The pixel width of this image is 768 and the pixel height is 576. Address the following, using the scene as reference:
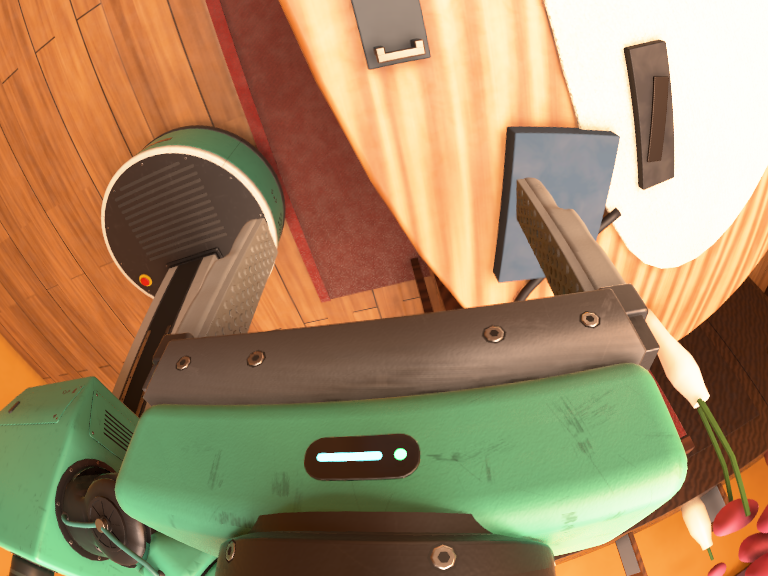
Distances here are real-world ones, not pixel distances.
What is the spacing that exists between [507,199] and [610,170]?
159 millimetres

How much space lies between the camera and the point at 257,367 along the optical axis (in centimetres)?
7.6

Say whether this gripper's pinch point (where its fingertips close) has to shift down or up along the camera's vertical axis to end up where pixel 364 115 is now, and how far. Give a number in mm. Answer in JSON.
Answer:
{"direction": "up", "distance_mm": 165}

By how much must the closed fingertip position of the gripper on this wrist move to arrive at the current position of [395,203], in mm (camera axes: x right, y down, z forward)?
(12, -77, 316)

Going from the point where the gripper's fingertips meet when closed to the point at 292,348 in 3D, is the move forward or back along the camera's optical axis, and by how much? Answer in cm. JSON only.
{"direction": "back", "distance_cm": 8.3}

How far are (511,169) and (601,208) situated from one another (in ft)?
0.54

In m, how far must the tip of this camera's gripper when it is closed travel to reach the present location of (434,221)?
0.35

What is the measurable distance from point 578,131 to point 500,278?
240mm

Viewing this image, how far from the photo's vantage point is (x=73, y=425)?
34.3 cm

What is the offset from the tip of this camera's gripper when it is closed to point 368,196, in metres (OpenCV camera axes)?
(-0.055, -0.276, 1.081)

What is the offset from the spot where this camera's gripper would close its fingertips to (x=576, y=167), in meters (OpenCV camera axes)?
(0.248, -0.126, 0.270)

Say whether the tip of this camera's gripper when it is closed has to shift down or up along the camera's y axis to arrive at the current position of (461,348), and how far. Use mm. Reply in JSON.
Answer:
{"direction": "down", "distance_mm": 43}

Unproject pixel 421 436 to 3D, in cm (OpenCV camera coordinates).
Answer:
(0.6, 2.4, 5.8)

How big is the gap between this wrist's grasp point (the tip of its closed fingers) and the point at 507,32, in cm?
34.5

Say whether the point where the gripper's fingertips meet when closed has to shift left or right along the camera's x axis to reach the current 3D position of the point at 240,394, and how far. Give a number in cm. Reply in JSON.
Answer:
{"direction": "left", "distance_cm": 3.2}

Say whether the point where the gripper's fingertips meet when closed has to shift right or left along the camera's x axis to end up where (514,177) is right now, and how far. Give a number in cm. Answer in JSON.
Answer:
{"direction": "right", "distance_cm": 16.0}

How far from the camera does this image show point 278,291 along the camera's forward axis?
4.886 feet

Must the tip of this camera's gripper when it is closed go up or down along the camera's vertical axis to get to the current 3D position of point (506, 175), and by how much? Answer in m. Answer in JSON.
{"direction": "up", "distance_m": 0.113}

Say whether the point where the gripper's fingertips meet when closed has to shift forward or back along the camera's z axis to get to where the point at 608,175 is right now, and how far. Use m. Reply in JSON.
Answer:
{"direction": "forward", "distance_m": 0.279}

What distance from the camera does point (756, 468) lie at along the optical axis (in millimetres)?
1424
